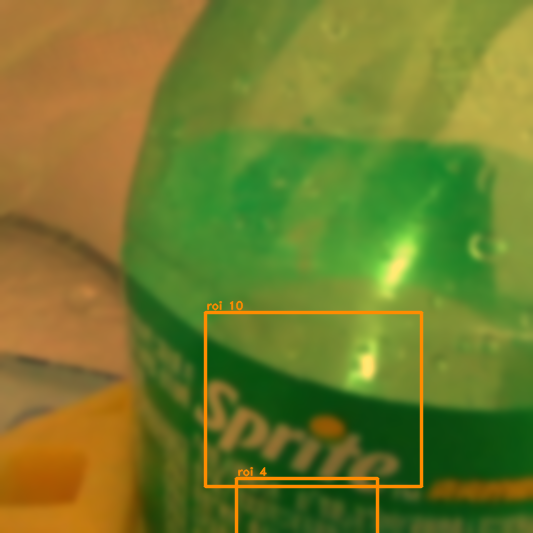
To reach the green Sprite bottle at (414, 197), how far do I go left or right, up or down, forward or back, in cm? right: 0.5, up: 4.7, back: 2.2
